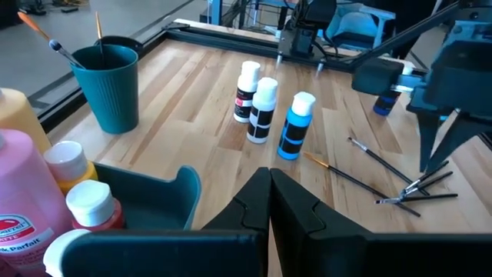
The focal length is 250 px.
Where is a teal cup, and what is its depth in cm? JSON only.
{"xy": [108, 78], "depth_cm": 30.0}
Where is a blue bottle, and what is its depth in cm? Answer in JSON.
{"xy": [300, 114], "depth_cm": 32.3}
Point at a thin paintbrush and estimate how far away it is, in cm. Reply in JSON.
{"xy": [308, 155], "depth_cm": 38.3}
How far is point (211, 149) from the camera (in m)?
0.368
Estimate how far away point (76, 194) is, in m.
0.168
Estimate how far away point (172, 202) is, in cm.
25.8
